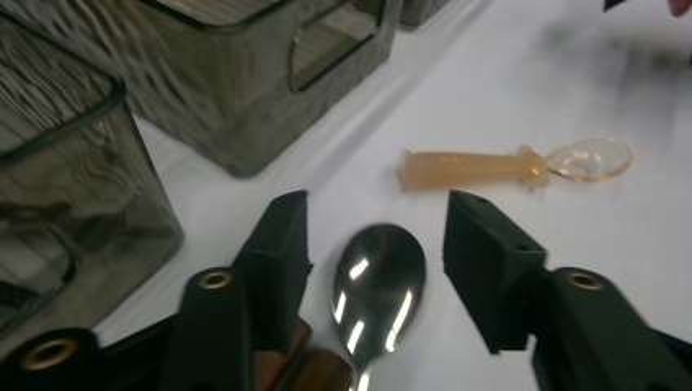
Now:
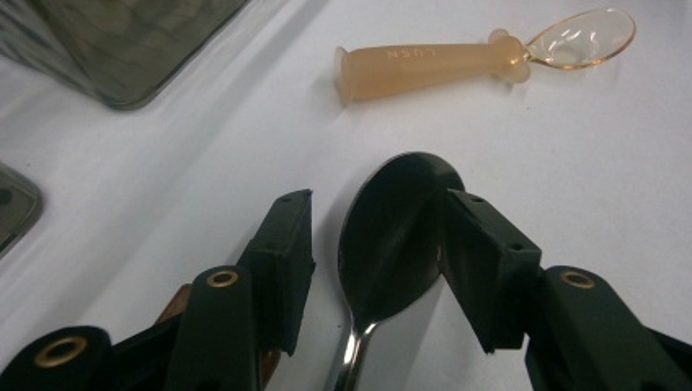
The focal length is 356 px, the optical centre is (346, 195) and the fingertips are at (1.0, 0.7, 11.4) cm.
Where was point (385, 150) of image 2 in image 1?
[435, 230]
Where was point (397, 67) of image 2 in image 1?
[448, 168]
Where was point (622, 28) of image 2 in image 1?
[620, 154]
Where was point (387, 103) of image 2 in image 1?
[437, 193]
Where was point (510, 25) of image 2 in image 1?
[532, 142]
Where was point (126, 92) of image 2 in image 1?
[246, 164]
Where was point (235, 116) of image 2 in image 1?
[322, 191]
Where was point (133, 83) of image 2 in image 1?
[250, 159]
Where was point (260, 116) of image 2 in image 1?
[340, 193]
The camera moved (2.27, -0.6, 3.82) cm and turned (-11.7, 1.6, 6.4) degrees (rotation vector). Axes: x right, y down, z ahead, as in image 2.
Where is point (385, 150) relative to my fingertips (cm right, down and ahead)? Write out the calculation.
Match in image 1: (435, 230)
Lens distortion: small
Without the rotation = (435, 230) rotated by (11.7, -1.6, -6.4) degrees = (424, 148)
Disparity in x = 424 − 385 = 39 px
Pixels from centre = 424 − 346 = 78 px
Depth = (focal length × move right − pixels from centre × move ahead) ÷ disparity = (356 × 2.27 − 78 × 3.82) ÷ 39 = (808.12 − 297.96) ÷ 39 = 510.16 ÷ 39 = 13.1 cm
Right of the camera = (x − centre x) × depth ÷ focal length = (385 − 346) × 13.1 ÷ 356 = 1.4 cm
Down from the camera = (y − centre y) × depth ÷ focal length = (150 − 195) × 13.1 ÷ 356 = -1.7 cm
From the fingertips = (right, down, depth) − fingertips = (1.4, -1.7, 13.1) − (1.0, 0.7, 11.4) = (0.4, -2.4, 1.7) cm
Would the fingertips close on that exact spot? no
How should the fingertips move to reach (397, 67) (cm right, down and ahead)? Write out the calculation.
Match in image 1: (448, 168)
Lens distortion: small
Without the rotation = (448, 168) rotated by (11.7, -1.6, -6.4) degrees = (433, 82)
Disparity in x = 433 − 397 = 36 px
Pixels from centre = 433 − 346 = 87 px
Depth = (focal length × move right − pixels from centre × move ahead) ÷ disparity = (356 × 2.27 − 87 × 3.82) ÷ 36 = (808.12 − 332.34) ÷ 36 = 475.78 ÷ 36 = 13.2 cm
Right of the camera = (x − centre x) × depth ÷ focal length = (397 − 346) × 13.2 ÷ 356 = 1.9 cm
Down from the camera = (y − centre y) × depth ÷ focal length = (67 − 195) × 13.2 ÷ 356 = -4.7 cm
From the fingertips = (right, down, depth) − fingertips = (1.9, -4.7, 13.2) − (1.0, 0.7, 11.4) = (0.9, -5.4, 1.8) cm
Would the fingertips close on that exact spot? no
